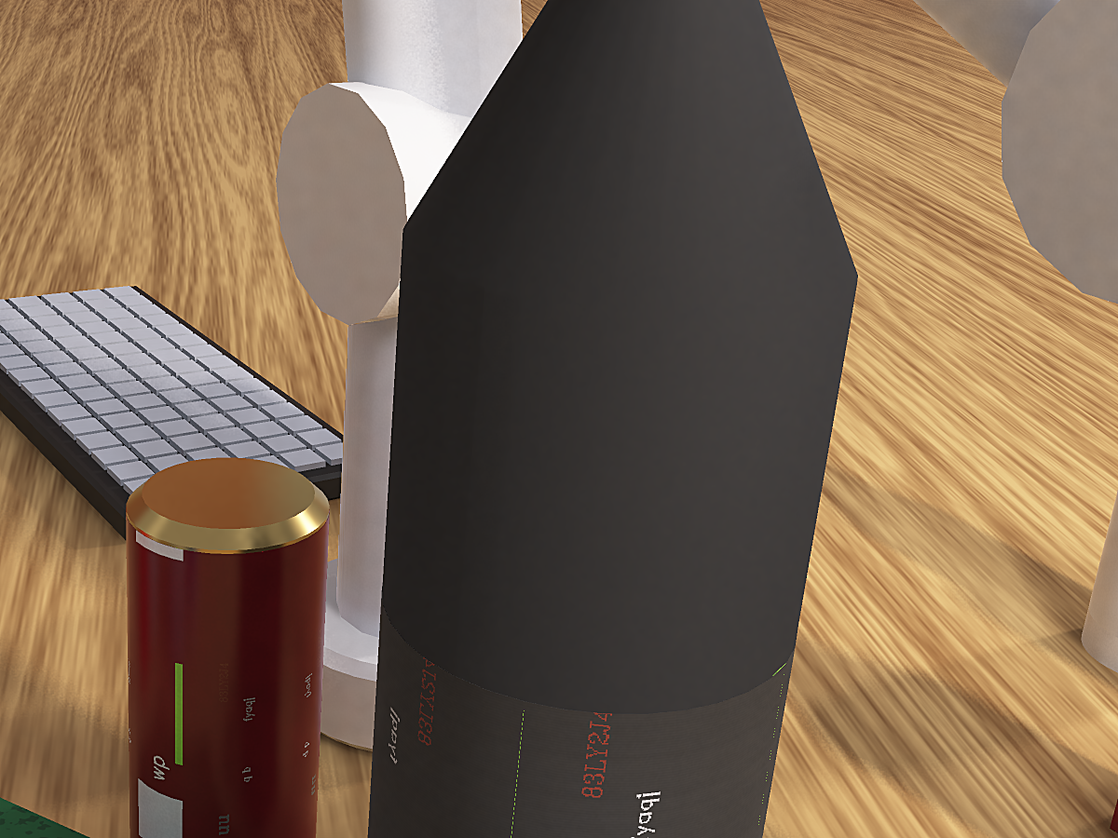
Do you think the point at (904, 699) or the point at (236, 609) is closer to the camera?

point at (236, 609)

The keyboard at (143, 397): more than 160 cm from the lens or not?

nope

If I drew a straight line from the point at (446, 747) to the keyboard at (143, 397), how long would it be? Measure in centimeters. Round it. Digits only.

51

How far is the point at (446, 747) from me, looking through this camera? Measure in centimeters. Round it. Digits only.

30

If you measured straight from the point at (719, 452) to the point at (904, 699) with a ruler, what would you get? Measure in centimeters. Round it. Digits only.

36

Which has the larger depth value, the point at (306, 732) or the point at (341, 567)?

point at (341, 567)

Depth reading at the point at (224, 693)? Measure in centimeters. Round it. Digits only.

40

